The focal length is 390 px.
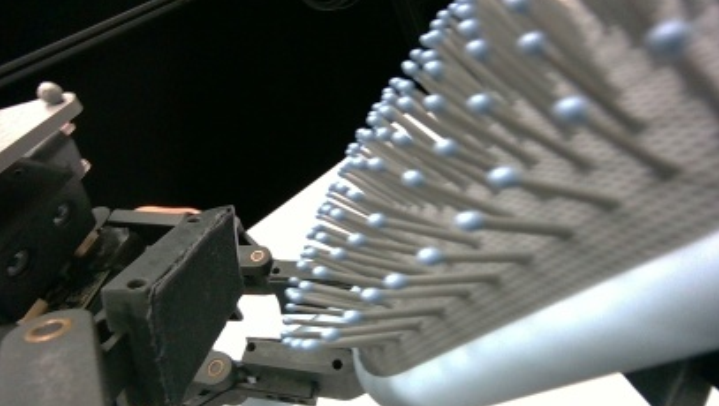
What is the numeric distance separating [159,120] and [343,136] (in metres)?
0.614

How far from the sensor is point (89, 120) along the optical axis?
1043 mm

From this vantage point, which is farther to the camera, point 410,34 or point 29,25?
point 410,34

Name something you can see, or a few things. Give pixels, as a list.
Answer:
- hairbrush [516,209]

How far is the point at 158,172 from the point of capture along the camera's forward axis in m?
1.172

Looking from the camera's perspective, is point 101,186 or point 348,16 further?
point 348,16

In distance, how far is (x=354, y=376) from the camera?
0.117 metres

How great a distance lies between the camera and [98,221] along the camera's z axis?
15.6 centimetres

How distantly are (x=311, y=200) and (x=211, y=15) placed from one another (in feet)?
3.032

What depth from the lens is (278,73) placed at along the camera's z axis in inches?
50.76

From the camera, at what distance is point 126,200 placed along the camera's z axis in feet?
3.771

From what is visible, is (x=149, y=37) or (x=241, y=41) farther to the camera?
(x=241, y=41)

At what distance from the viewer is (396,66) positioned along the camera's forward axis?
57.63 inches

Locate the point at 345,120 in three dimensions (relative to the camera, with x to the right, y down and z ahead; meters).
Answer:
(-0.053, -0.306, 1.429)

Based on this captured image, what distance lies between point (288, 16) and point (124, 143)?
65.5cm

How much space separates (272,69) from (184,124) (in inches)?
13.29

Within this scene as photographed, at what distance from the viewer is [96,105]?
103.9cm

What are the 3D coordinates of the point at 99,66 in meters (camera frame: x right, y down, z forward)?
(-0.694, -0.366, 1.016)
